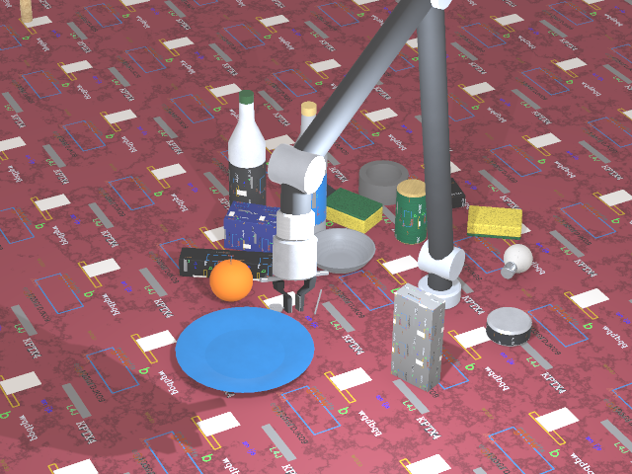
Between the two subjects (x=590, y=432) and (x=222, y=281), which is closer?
(x=590, y=432)

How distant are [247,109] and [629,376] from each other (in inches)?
35.83

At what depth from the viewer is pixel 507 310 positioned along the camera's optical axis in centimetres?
314.1

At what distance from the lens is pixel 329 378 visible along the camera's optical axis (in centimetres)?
302.1

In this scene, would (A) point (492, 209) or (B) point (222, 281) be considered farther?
(A) point (492, 209)

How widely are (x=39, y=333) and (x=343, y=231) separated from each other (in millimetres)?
654

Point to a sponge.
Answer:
(353,210)

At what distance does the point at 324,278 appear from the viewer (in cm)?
327.8

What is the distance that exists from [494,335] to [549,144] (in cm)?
75.3

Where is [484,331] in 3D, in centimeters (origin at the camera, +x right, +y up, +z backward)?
(32.0, -17.9, -314.4)

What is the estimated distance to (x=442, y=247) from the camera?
10.244 feet

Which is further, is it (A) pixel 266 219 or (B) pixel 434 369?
(A) pixel 266 219

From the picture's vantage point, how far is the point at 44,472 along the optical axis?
9.199 ft

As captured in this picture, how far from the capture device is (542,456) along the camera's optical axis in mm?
2853

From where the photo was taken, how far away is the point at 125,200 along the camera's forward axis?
137.93 inches

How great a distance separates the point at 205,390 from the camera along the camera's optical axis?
117.66 inches

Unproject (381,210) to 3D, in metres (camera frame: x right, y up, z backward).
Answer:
(0.136, 0.054, -3.438)

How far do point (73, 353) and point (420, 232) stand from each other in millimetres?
757
